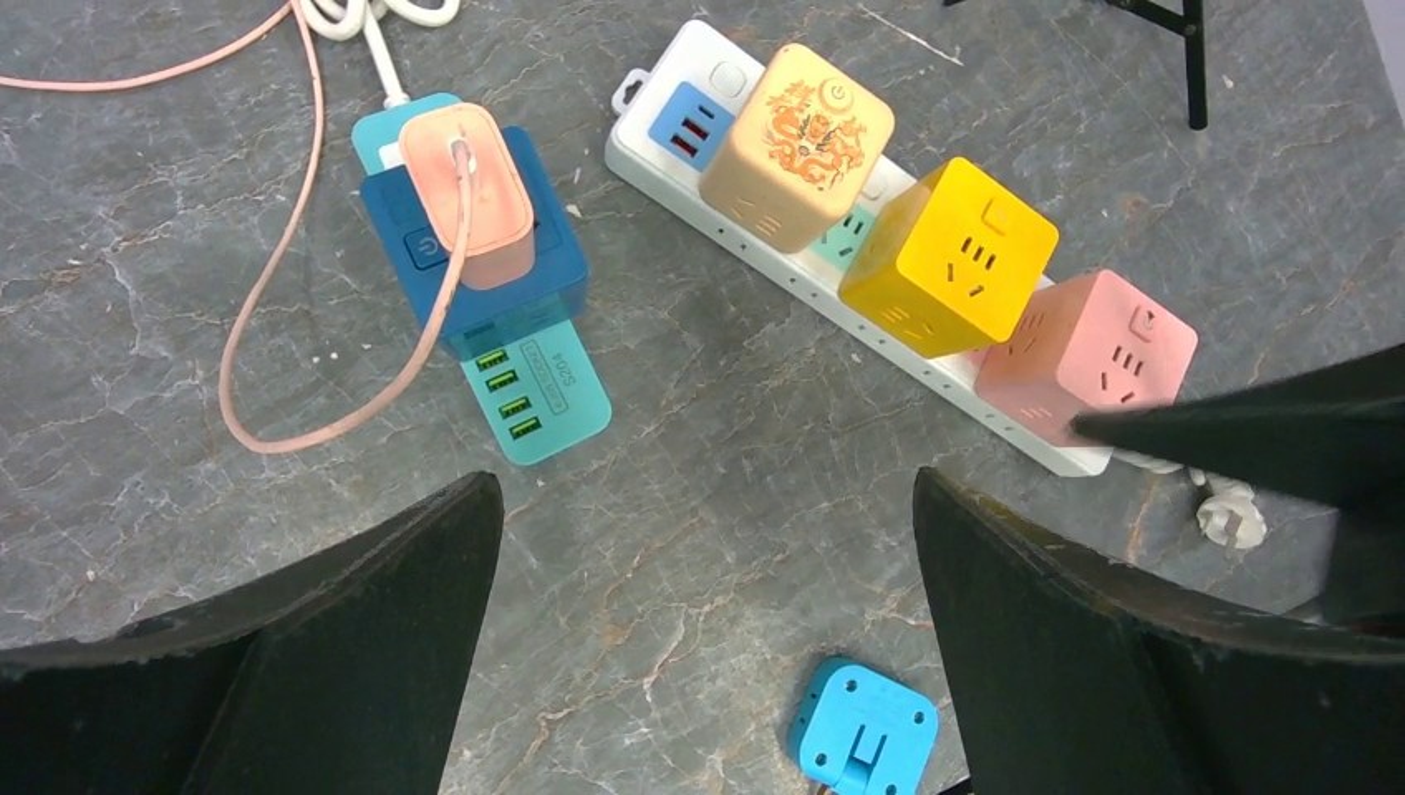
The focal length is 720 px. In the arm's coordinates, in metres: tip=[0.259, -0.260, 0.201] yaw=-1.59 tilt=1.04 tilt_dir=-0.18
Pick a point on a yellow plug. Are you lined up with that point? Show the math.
Yellow plug: at (953, 255)
Spot straight below the gripper: (600, 495)
Gap right in the image ≈ 0.129 m
Gap up in the image ≈ 0.094 m
Image right, in the arm's axes = (cos(yaw), sin(yaw)) = (cos(-1.59), sin(-1.59)) = (-0.019, -1.000)
Image up, in the arm's axes = (-sin(yaw), cos(yaw)) = (1.000, -0.019)
Move = gap right × image right + gap up × image up = 0.129 × (-0.019, -1.000) + 0.094 × (1.000, -0.019) = (0.092, -0.131) m
New position = tip + move = (0.259, -0.260) + (0.092, -0.131) = (0.351, -0.391) m
Distance to move = √(0.092² + (-0.131)²) = 0.160 m
Lined up (within 0.02 m)? 0.160 ≥ 0.02, so no
